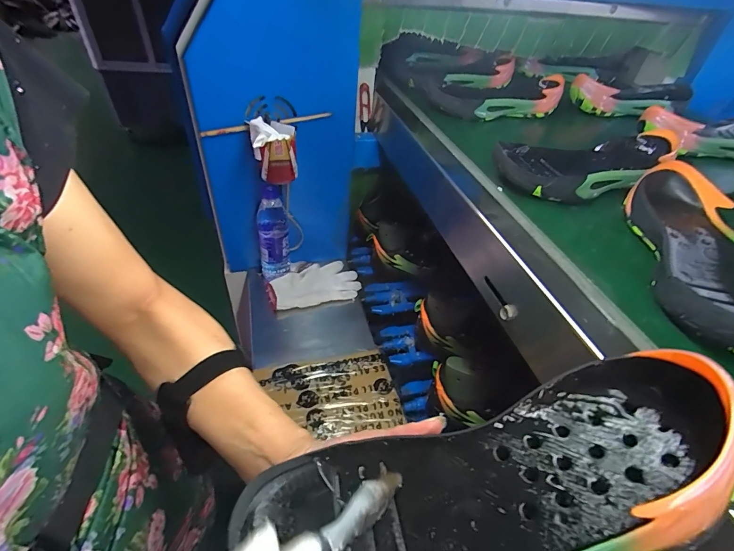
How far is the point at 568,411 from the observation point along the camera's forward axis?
8.74 inches

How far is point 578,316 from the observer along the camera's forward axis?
313mm

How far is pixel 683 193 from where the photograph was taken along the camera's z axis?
17.56 inches

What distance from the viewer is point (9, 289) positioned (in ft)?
0.595

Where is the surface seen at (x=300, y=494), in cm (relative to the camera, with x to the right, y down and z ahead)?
(-4.5, 14.6, 25.0)

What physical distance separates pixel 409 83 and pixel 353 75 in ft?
0.387

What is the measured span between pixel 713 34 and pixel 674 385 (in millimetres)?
955

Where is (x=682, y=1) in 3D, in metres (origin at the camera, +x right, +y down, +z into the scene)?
(0.619, -0.538, 0.736)

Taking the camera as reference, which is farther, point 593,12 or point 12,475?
point 593,12

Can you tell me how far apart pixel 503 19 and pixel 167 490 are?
2.839 ft

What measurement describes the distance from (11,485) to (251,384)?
6.35 inches

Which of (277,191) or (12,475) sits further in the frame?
(277,191)

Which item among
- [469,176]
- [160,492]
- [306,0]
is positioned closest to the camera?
[160,492]

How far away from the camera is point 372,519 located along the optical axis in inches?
8.93

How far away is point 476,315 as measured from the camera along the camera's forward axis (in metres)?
0.704

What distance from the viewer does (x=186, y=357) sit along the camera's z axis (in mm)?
330

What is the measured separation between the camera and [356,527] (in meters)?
0.221

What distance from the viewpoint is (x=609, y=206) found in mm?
461

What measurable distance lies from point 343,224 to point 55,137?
2.164 ft

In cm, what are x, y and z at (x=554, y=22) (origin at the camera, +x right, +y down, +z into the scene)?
(34.7, -47.0, 69.7)

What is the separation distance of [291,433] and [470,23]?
29.24 inches

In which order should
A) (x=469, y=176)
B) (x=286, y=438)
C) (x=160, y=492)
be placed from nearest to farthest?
1. (x=286, y=438)
2. (x=160, y=492)
3. (x=469, y=176)

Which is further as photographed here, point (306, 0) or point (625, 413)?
point (306, 0)
